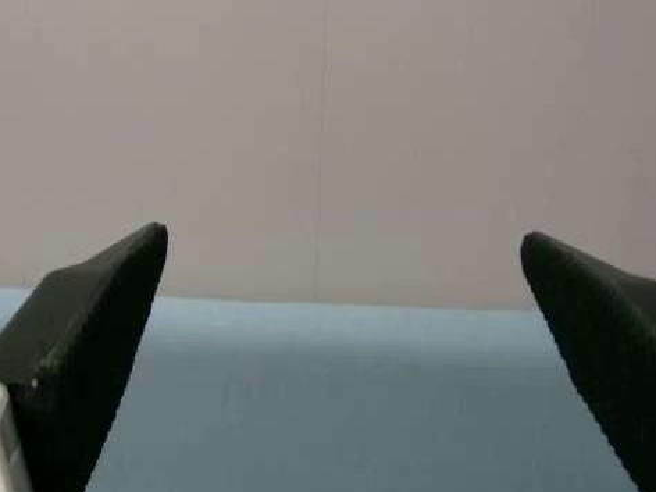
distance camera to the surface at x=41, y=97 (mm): 710
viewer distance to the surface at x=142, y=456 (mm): 641
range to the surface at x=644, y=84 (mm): 788
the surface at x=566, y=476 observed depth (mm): 671
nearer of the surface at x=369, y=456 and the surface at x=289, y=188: surface at x=369, y=456
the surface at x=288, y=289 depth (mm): 778
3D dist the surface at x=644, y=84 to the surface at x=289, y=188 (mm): 619
